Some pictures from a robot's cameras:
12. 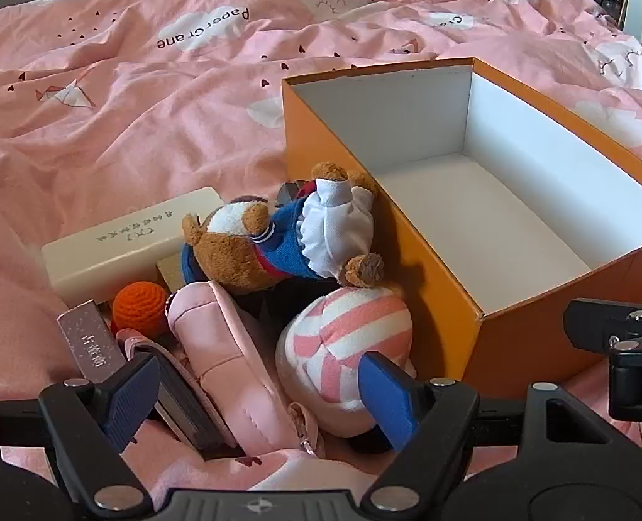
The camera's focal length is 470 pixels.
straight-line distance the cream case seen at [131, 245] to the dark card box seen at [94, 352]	13.6cm.
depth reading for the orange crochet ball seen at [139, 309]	28.6cm.
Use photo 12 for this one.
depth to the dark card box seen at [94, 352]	21.0cm.
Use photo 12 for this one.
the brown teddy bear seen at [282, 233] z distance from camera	23.9cm.
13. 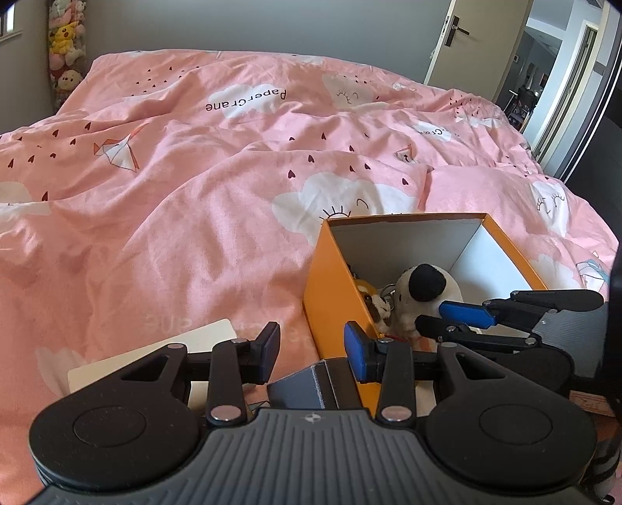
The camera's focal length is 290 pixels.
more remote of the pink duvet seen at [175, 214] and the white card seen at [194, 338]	The pink duvet.
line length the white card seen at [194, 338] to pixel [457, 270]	32.1cm.
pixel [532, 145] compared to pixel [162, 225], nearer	Pixel [162, 225].
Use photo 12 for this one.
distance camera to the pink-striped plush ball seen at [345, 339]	20.9cm.
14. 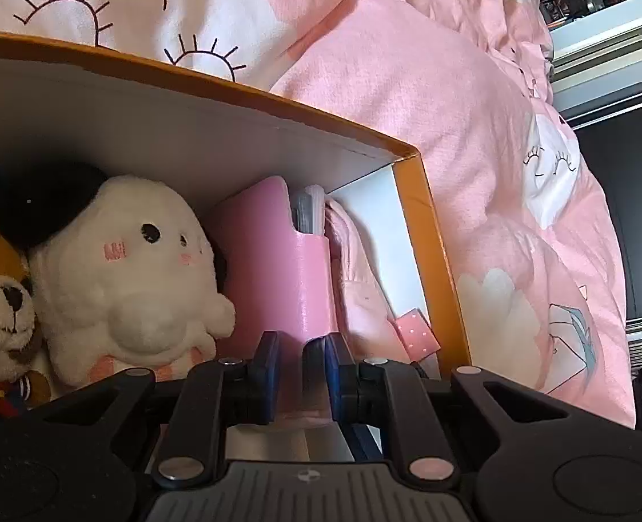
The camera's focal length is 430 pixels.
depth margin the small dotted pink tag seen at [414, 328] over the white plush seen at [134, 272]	6.0cm.
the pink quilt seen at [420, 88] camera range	27.0cm.
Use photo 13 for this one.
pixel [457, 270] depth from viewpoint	34.9cm.
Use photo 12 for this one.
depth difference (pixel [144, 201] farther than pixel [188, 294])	14.2cm.
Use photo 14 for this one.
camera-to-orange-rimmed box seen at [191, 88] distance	10.4cm.
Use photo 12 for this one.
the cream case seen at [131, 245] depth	33.0cm.
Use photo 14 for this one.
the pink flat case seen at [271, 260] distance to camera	16.3cm.
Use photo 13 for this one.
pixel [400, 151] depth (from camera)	54.6cm.
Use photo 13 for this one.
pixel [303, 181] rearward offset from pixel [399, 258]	8.1cm.
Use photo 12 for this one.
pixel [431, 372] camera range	23.4cm.
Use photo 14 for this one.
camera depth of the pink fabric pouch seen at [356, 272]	18.4cm.
